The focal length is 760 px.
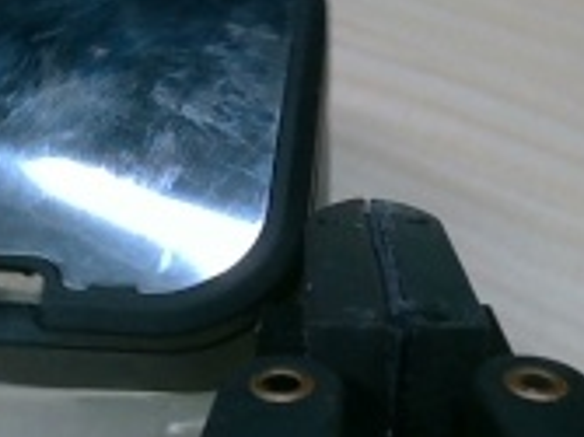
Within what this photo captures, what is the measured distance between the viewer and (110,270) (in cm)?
9.8

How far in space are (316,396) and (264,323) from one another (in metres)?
0.015

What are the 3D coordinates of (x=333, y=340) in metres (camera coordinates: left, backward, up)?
(-0.004, -0.076, -0.012)

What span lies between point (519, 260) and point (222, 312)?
0.418 ft

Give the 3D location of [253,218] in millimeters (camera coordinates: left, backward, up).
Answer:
(4, -84, 0)

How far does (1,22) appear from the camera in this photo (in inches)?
4.69

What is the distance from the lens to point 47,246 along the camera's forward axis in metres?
0.100

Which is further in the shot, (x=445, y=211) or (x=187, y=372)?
(x=445, y=211)

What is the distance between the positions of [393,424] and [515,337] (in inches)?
4.37

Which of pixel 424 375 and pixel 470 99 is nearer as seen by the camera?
pixel 424 375

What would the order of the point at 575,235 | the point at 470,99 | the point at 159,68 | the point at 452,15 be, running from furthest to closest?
1. the point at 452,15
2. the point at 470,99
3. the point at 575,235
4. the point at 159,68

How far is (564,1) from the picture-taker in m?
0.246

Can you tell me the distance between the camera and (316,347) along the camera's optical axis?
0.076 meters

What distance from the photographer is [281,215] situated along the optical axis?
0.084 meters

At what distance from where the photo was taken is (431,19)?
245mm

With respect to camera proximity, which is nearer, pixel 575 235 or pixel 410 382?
pixel 410 382

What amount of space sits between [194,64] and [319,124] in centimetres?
2.3

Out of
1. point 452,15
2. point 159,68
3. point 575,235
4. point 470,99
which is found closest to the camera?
point 159,68

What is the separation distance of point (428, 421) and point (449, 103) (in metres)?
0.160

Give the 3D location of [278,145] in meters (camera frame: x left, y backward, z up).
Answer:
(0.002, -0.101, 0.010)

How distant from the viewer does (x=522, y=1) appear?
0.812 ft

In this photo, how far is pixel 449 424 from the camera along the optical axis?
77mm
